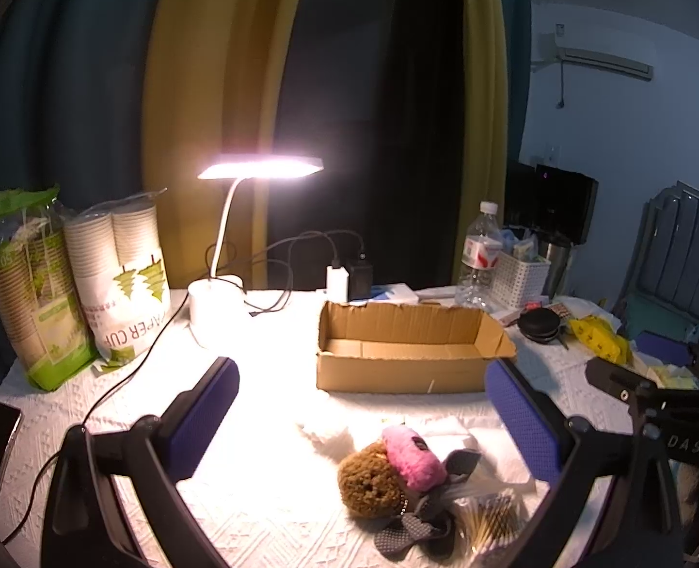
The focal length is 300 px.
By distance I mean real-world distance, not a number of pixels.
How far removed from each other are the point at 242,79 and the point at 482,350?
2.234 feet

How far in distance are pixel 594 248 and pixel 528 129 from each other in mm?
1002

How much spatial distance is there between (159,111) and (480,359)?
656 mm

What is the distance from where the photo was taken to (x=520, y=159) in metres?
1.68

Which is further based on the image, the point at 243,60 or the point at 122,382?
the point at 243,60

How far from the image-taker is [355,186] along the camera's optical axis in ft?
3.04

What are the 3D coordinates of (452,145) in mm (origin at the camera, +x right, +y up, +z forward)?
(395, 535, 1009)

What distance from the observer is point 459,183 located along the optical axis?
104.4 cm

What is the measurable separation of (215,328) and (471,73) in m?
1.16

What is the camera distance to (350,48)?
2.389ft

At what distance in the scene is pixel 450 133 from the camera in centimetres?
99.7

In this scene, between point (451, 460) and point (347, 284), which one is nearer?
point (451, 460)

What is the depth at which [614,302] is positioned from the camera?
154.9cm

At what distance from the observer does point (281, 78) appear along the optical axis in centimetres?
49.5

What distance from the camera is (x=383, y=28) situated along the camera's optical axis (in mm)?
738

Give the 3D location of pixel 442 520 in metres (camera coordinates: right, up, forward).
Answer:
(0.076, -0.201, 0.183)

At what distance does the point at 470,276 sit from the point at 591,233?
6.102 feet

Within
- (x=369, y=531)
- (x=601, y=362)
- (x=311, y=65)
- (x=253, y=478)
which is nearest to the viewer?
(x=601, y=362)

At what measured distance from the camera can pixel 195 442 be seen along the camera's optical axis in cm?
7.4

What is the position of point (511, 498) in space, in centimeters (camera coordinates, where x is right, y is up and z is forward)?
(14.1, -19.3, 18.3)

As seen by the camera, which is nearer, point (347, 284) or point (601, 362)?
point (601, 362)

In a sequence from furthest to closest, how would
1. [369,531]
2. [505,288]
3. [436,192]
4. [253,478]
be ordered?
[436,192], [505,288], [253,478], [369,531]

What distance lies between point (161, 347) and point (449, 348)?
1.485 ft
